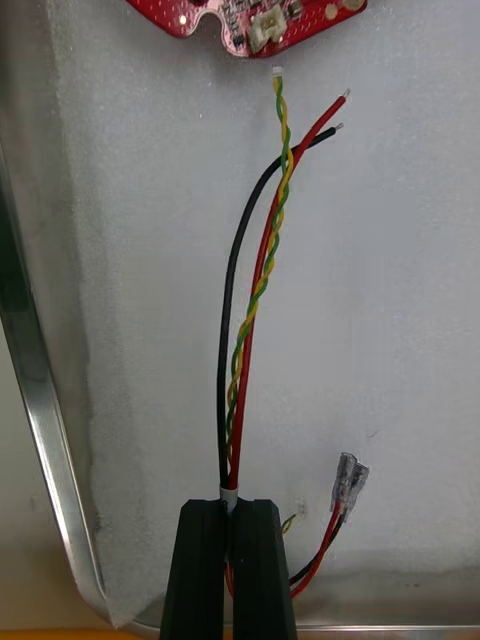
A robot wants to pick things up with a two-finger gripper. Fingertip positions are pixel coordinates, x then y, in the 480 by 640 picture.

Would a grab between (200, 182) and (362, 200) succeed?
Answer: Yes

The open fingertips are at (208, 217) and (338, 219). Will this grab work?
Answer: Yes

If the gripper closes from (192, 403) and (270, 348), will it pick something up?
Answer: Yes

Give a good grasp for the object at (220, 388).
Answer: [[180, 333], [254, 401]]

